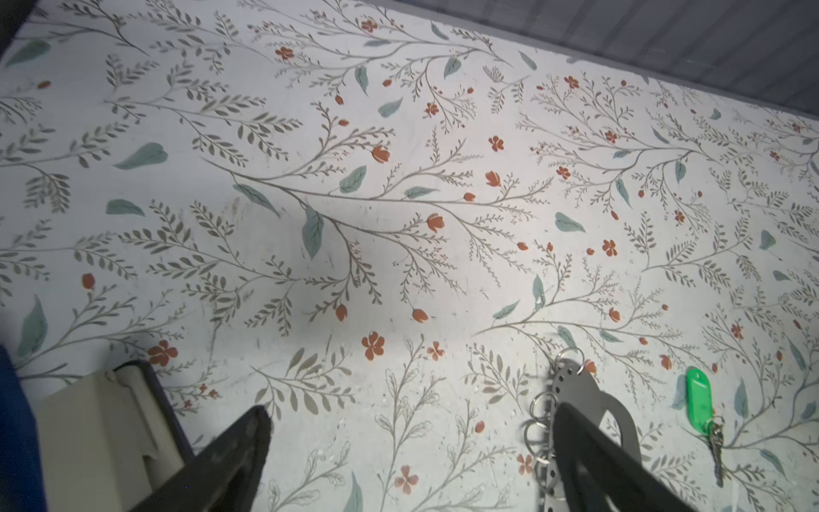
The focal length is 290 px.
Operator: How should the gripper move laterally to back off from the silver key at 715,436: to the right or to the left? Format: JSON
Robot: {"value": "left"}
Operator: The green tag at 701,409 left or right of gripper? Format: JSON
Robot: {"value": "right"}
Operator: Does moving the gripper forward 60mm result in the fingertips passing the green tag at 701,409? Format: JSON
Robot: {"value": false}
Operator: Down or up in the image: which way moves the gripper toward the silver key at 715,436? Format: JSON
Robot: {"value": "down"}
